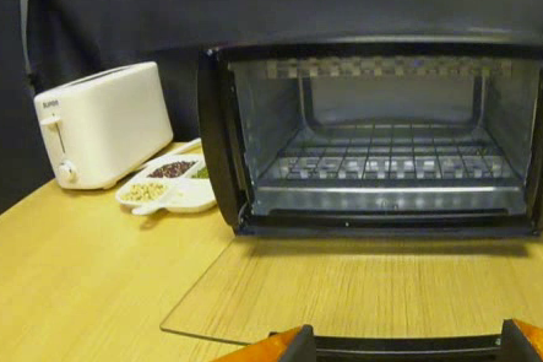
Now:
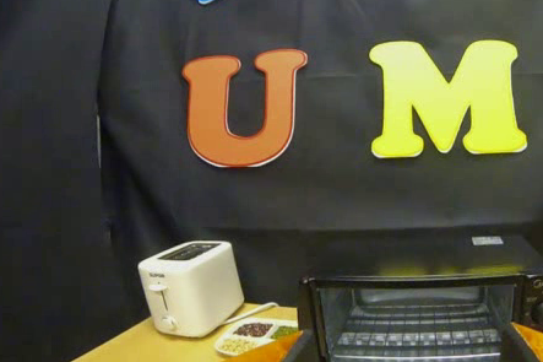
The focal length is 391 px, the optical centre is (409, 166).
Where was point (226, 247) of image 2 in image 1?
[148, 67]
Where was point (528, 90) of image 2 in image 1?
out of view
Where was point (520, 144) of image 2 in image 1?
out of view
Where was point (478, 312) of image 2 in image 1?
[474, 138]
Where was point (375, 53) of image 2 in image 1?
out of view
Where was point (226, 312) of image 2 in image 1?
[143, 154]
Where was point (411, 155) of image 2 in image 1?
out of view
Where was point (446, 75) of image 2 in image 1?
out of view
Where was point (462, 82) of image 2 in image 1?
out of view
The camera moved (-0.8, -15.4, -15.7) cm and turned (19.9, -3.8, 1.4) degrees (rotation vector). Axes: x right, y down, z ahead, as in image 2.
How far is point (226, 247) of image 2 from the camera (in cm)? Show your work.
Match in image 1: (148, 67)
Lens distortion: too large to triangulate
Depth ≈ 69.9 cm
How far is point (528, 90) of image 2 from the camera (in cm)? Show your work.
Match in image 1: out of view, so can't triangulate
Depth ≈ 84.4 cm
